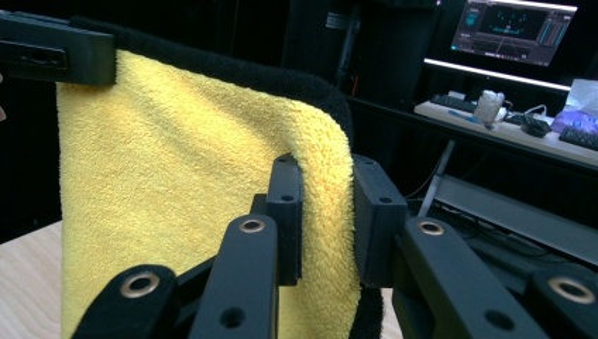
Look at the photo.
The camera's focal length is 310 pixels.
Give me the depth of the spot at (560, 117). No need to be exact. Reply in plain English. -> It's roughly 112 cm from the lens.
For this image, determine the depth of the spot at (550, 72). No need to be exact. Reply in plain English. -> 120 cm from the camera.
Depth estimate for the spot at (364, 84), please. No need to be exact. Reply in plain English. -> 182 cm or so.
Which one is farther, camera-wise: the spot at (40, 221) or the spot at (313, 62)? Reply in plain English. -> Farther: the spot at (313, 62)
